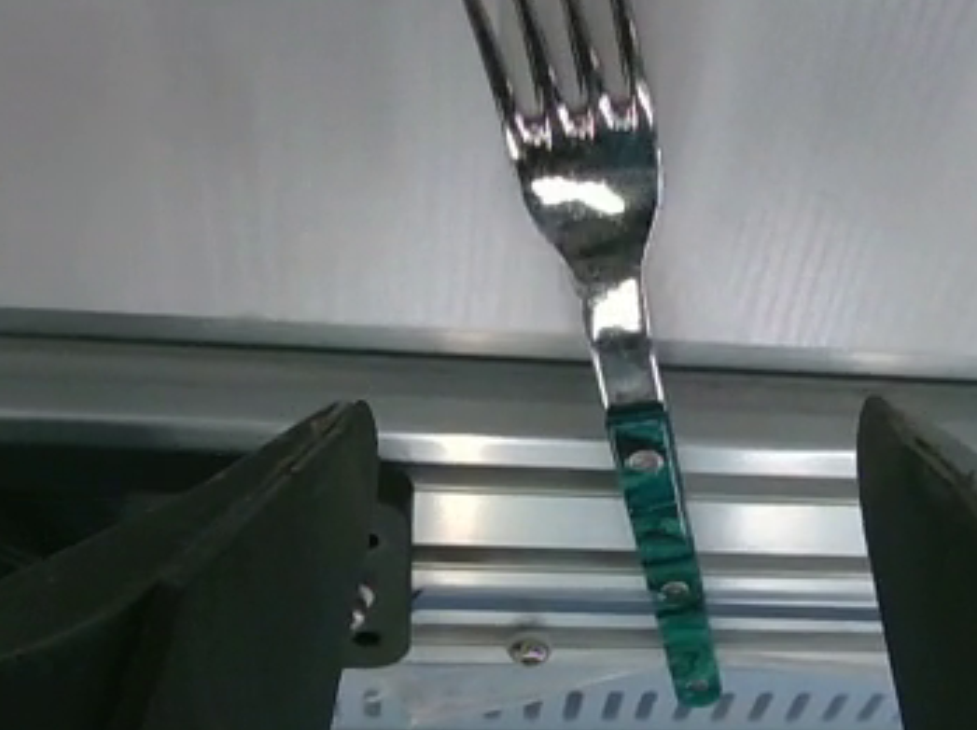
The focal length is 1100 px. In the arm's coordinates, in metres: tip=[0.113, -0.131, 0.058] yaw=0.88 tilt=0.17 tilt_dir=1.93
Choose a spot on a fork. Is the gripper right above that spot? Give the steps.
Fork: at (580, 152)
Going straight down, the gripper lands at: (590, 208)
Offset right in the image ~ -0.001 m
Offset up in the image ~ 0.011 m
Image right, in the arm's axes = (cos(yaw), sin(yaw)) = (cos(0.88), sin(0.88)) = (0.637, 0.771)
Image up, in the arm's axes = (-sin(yaw), cos(yaw)) = (-0.771, 0.637)
Move = offset right * image right + offset up * image up = -0.001 * (0.637, 0.771) + 0.011 * (-0.771, 0.637) = (-0.009, 0.006) m
Goal = tip + move = (0.113, -0.131) + (-0.009, 0.006) = (0.104, -0.125) m
Distance to move = sqrt((-0.009)**2 + 0.006**2) = 0.011 m
Lined up (within 0.02 m)? 0.011 < 0.02, so yes
